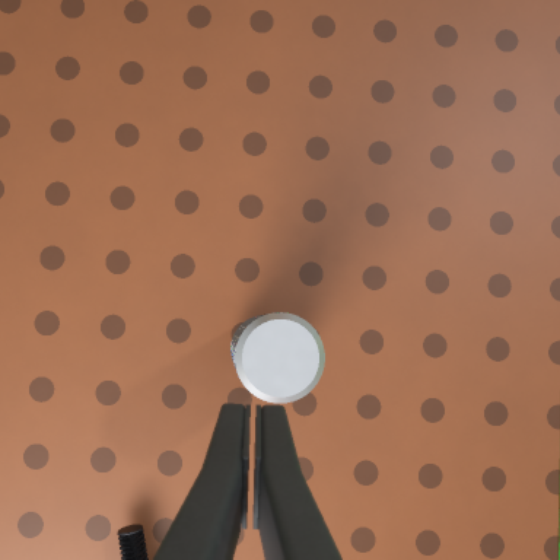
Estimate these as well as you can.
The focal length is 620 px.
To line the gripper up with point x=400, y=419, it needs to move 0.11m right.
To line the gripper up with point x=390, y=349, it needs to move 0.11m right.
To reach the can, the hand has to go right.
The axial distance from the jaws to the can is 0.22m.
